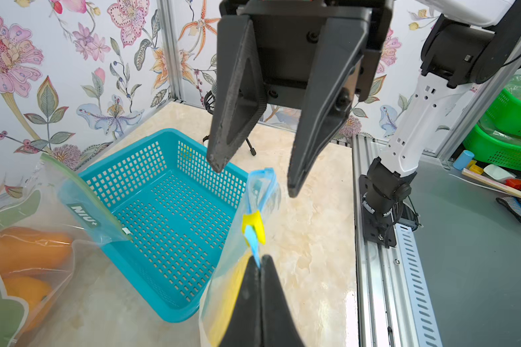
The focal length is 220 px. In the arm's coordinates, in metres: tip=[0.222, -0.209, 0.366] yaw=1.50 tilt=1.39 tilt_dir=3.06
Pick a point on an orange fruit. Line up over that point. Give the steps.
Orange fruit: pixel (28, 288)
Going straight down, the gripper lands: below the picture
Error right in the picture ≈ -0.301 m
Error up in the picture ≈ 0.086 m
Picture right, in the arm's axes = (cos(yaw), sin(yaw)) = (cos(1.50), sin(1.50)) = (0.071, 0.997)
Picture up, in the arm's axes = (-sin(yaw), cos(yaw)) = (-0.997, 0.071)
Move = error right × picture right + error up × picture up = -0.301 × (0.071, 0.997) + 0.086 × (-0.997, 0.071) = (-0.107, -0.294) m
Goal = tip + move = (0.222, -0.209) + (-0.107, -0.294) = (0.115, -0.503) m
Length of the move = √((-0.107)² + (-0.294)²) = 0.313 m
Lined up before moving (within 0.02 m)? 0.313 ≥ 0.02, so no
